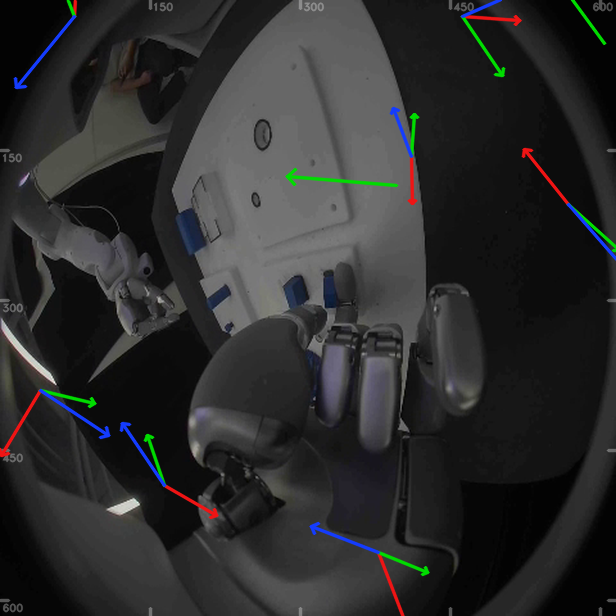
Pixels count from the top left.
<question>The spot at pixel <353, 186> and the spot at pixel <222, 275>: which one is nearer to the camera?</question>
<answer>spot at pixel <353, 186></answer>
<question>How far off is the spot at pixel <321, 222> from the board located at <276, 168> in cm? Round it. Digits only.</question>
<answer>6</answer>
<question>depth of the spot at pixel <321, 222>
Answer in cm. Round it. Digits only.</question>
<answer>14</answer>
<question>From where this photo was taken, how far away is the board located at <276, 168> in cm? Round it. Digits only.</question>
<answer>13</answer>
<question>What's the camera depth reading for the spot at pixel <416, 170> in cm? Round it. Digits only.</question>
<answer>9</answer>
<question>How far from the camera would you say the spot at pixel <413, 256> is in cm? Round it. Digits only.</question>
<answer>11</answer>
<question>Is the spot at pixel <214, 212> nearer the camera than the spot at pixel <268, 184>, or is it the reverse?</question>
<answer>spot at pixel <268, 184></answer>
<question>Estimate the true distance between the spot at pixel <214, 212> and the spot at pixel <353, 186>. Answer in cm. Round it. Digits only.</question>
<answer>17</answer>
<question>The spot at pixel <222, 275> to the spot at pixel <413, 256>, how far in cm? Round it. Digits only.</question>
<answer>27</answer>
